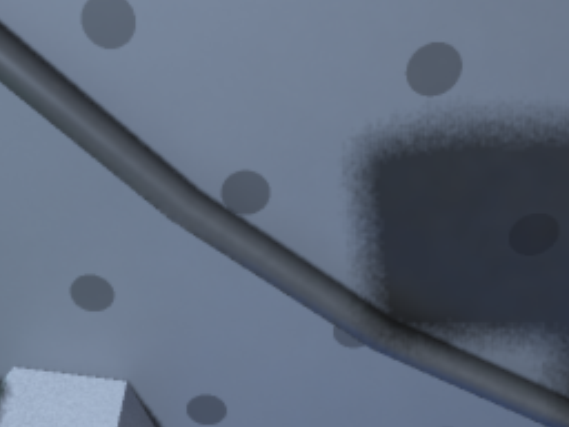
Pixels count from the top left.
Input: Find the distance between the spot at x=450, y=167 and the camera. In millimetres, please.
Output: The camera is separated from the spot at x=450, y=167 by 107 millimeters.
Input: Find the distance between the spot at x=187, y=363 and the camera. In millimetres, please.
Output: The camera is separated from the spot at x=187, y=363 by 121 millimeters.
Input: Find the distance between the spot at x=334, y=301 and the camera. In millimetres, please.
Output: The camera is separated from the spot at x=334, y=301 by 110 millimeters.
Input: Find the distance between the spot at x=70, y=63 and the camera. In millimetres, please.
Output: The camera is separated from the spot at x=70, y=63 by 98 millimeters.
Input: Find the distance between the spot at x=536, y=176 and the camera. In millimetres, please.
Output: The camera is separated from the spot at x=536, y=176 by 108 millimeters.
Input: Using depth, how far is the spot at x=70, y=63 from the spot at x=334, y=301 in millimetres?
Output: Straight-line distance, the spot at x=70, y=63 to the spot at x=334, y=301: 48 millimeters.
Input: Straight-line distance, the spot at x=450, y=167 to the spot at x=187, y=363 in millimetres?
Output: The actual distance between the spot at x=450, y=167 and the spot at x=187, y=363 is close to 49 millimeters.
